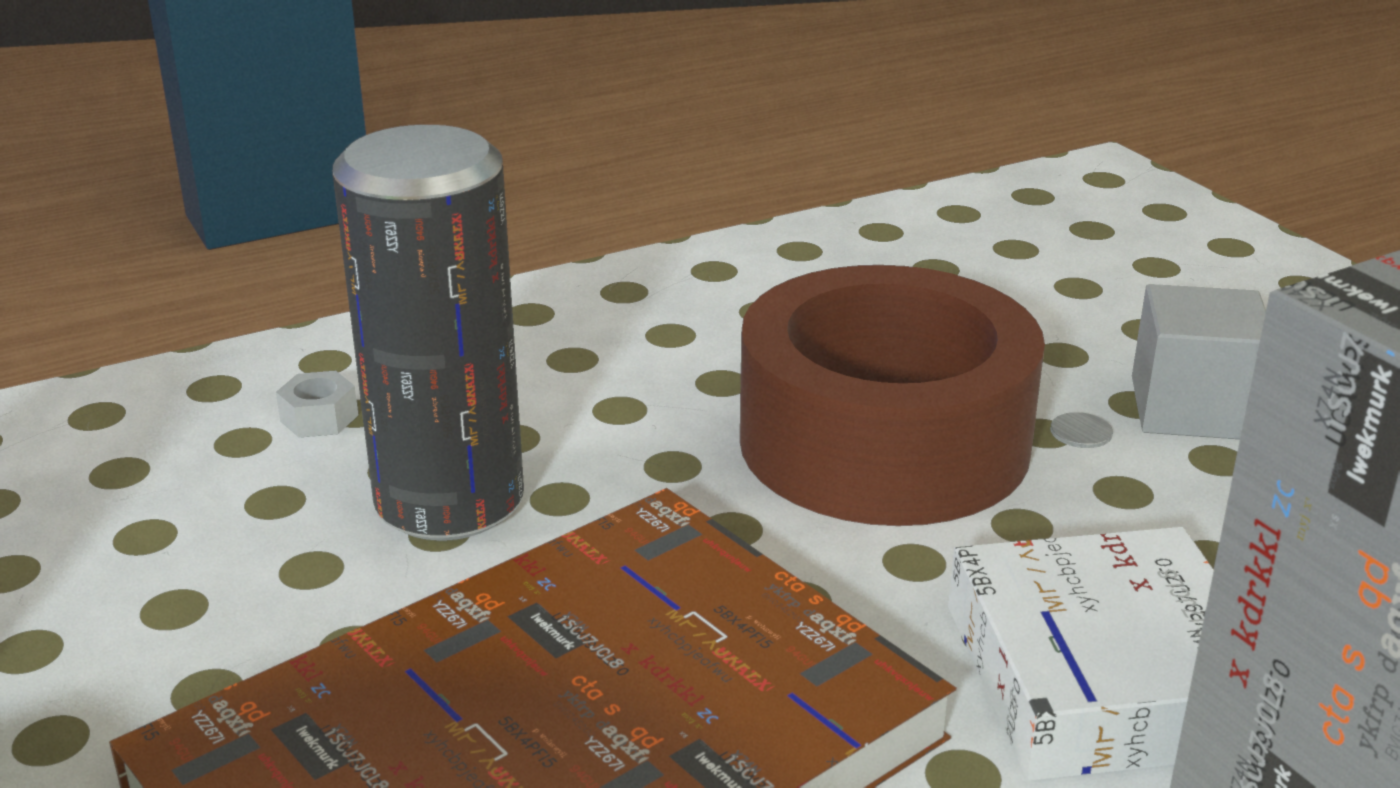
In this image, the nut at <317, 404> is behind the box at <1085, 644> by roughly 13.9 cm.
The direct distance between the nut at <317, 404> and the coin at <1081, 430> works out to 28.9 cm.
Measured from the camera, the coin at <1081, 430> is 61.7 cm away.
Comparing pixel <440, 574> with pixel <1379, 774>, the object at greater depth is pixel <440, 574>.
